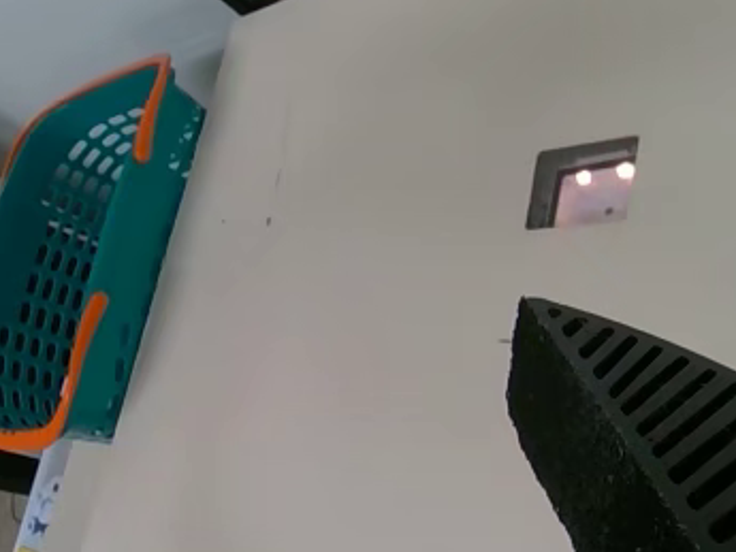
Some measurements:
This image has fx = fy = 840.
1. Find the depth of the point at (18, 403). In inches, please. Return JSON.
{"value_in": 33.8}
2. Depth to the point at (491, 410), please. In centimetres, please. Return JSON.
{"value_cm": 47.5}
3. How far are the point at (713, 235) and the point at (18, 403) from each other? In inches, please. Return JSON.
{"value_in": 27.9}
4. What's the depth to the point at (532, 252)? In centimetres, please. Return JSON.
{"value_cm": 49.7}
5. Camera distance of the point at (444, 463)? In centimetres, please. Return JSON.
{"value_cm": 48.1}
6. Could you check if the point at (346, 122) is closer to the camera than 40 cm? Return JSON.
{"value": false}
